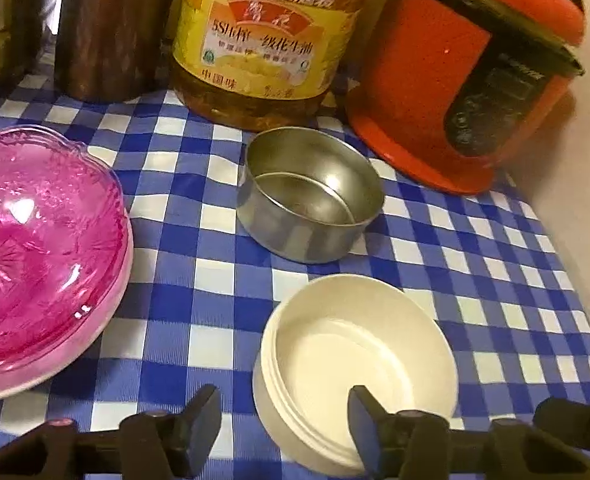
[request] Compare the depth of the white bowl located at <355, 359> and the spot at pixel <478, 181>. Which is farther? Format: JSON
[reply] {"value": "spot at pixel <478, 181>"}
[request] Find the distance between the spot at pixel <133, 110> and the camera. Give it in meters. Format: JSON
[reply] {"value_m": 0.407}
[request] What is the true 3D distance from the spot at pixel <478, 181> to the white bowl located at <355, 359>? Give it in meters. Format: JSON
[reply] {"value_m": 0.295}
